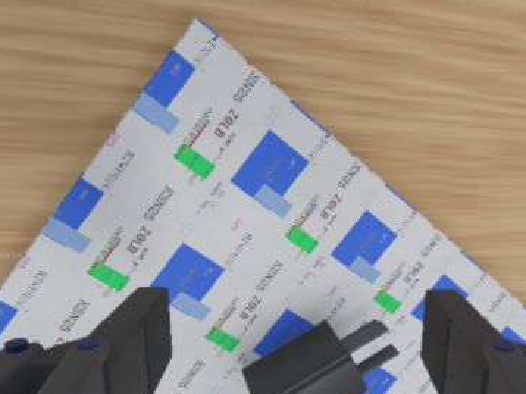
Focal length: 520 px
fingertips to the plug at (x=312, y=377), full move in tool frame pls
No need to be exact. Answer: right by 1 cm, then down by 3 cm, then forward by 3 cm
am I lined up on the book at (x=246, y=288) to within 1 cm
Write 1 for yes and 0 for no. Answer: 0
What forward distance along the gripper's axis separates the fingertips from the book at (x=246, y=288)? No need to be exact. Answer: 5 cm
